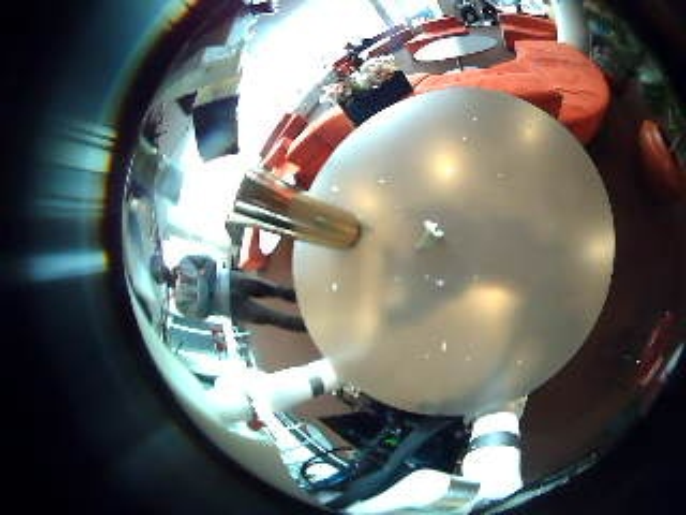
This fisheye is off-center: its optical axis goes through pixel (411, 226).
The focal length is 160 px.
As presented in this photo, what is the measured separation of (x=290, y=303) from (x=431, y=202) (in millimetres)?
2152

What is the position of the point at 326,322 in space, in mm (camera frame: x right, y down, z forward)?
(-230, 260, 363)

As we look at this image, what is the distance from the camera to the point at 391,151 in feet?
1.41

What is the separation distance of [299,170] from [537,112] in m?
1.98

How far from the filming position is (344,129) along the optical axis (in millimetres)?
1159

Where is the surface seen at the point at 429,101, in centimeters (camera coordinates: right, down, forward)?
(5.7, -39.7, 42.9)

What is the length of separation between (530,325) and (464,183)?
0.943 ft

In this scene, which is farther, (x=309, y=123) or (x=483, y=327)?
(x=309, y=123)

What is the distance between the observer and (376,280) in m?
0.34

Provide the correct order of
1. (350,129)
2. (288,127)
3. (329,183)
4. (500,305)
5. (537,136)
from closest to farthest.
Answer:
1. (500,305)
2. (537,136)
3. (329,183)
4. (350,129)
5. (288,127)

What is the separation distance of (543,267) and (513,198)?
0.13 m

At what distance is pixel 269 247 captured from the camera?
1.25m

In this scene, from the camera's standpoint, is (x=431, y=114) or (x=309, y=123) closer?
(x=431, y=114)

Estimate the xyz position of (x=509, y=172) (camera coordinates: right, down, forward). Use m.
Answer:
(0.192, -0.106, 0.278)

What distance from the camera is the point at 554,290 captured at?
19.5cm

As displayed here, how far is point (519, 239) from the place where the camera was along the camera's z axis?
0.797ft

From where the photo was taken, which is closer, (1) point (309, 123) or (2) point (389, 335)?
(2) point (389, 335)

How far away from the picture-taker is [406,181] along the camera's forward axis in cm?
37.5

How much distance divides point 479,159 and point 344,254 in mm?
394

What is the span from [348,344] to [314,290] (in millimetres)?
190

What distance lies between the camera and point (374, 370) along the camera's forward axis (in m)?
0.28

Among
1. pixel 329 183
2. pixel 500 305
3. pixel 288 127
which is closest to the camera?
pixel 500 305

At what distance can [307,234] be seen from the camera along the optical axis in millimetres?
284
